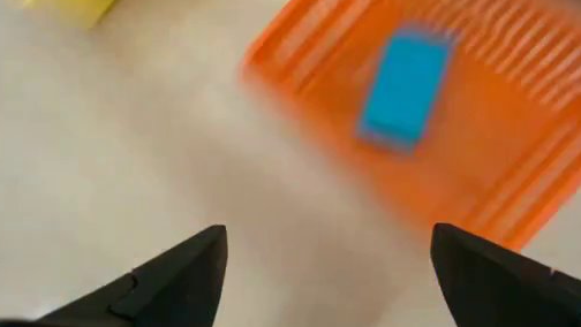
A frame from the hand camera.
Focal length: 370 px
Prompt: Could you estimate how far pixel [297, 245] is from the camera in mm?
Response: About 224 millimetres

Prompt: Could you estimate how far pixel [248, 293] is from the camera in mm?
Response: About 226 millimetres

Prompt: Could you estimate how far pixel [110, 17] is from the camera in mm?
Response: About 277 millimetres

